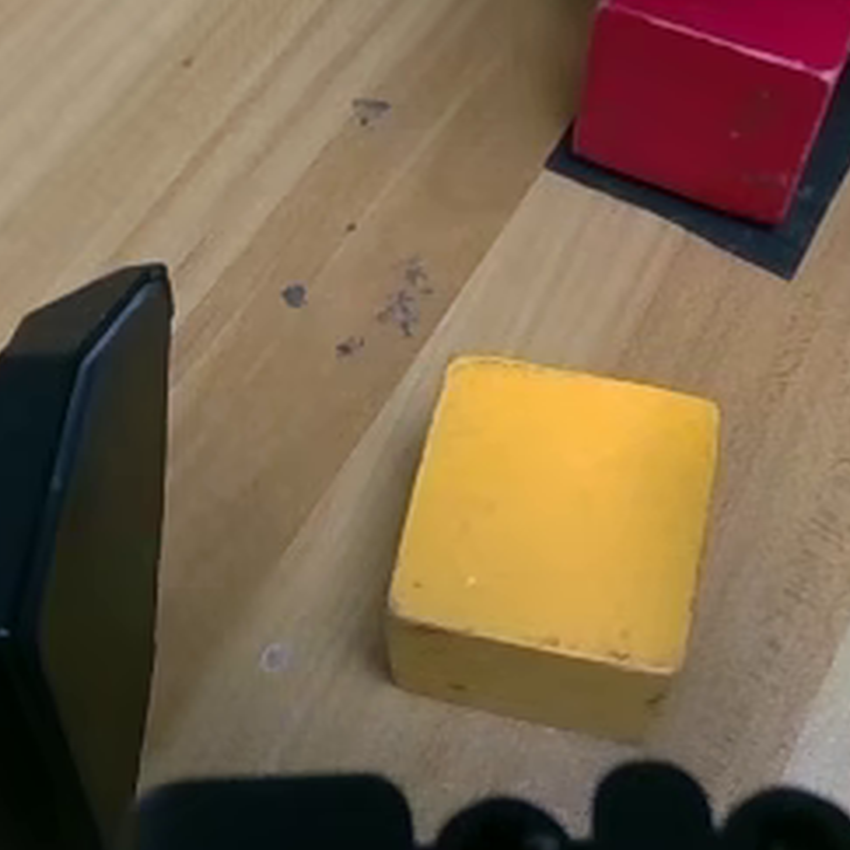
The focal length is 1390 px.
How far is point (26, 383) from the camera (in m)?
0.10
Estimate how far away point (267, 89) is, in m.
0.27
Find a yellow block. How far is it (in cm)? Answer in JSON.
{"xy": [557, 543], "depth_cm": 17.9}
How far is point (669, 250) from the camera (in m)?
0.25
